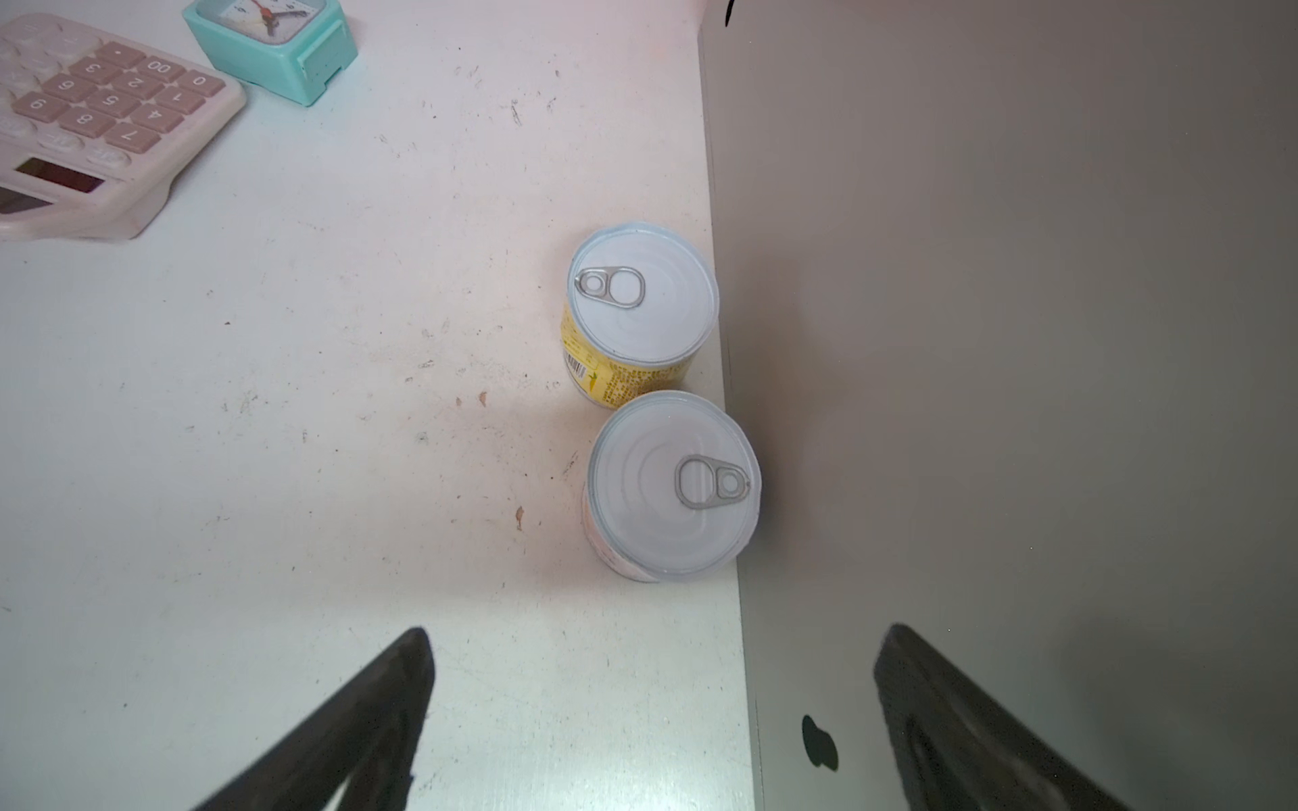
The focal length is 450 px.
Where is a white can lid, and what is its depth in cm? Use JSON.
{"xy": [673, 477], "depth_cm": 19.2}
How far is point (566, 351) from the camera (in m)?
0.247
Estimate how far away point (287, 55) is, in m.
0.261
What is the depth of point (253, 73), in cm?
27.2
